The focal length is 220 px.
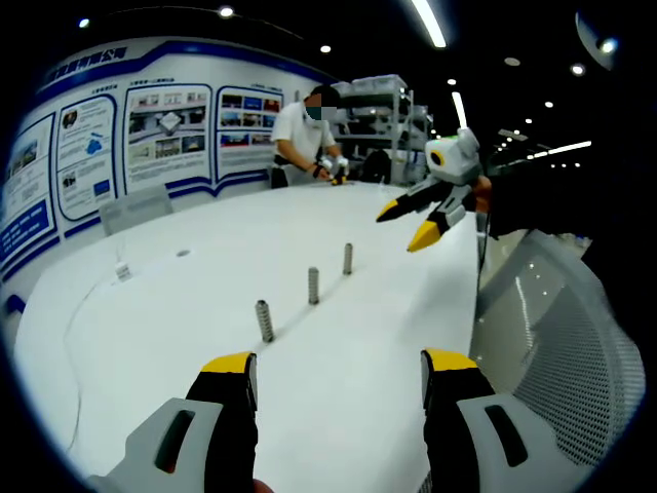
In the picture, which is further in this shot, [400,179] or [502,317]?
[400,179]

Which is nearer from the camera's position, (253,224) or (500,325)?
(500,325)

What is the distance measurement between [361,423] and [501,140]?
215.45 inches

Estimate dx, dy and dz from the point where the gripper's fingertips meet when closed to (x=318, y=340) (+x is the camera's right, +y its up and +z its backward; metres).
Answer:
(-0.024, -0.049, -0.134)

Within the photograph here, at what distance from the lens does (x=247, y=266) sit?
0.408 meters

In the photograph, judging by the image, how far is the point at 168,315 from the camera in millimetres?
252

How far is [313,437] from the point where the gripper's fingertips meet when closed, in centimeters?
10.7

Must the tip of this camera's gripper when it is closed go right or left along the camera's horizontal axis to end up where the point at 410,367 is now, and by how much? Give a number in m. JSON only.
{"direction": "right", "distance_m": 0.081}

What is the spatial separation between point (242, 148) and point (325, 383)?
2.521m

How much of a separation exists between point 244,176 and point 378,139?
154.7cm

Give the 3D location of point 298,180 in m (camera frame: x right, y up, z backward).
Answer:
(-0.273, 0.531, -1.535)

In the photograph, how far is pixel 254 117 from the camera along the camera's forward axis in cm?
204.4

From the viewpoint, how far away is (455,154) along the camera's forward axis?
0.797ft

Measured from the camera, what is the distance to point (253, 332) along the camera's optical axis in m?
0.254

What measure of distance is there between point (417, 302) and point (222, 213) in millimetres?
795

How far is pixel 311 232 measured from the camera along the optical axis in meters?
0.597

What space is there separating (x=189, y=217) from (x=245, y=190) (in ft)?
5.648

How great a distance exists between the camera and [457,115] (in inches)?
135.78

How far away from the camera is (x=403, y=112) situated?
2467 millimetres

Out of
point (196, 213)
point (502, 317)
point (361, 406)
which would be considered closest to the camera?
point (361, 406)

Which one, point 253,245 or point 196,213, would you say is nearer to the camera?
point 253,245

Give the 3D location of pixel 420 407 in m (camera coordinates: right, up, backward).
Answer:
(0.084, -0.153, -0.162)

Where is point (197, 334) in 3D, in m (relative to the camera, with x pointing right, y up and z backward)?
(-0.183, -0.109, -0.233)

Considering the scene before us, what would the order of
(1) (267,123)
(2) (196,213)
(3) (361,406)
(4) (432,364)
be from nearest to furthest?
1. (4) (432,364)
2. (3) (361,406)
3. (2) (196,213)
4. (1) (267,123)

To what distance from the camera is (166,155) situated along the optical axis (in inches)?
56.15

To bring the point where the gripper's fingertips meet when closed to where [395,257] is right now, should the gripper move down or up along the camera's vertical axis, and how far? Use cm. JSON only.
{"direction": "up", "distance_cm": 4.7}

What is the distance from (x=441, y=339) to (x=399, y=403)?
0.377 ft
